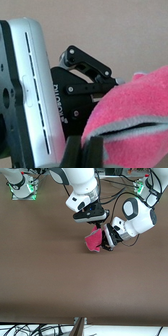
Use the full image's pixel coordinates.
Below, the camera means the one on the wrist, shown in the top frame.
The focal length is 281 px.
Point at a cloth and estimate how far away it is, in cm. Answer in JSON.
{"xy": [150, 119], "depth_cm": 17.4}
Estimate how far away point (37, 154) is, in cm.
18.4
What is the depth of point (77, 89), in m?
0.246
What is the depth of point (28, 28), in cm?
21.2
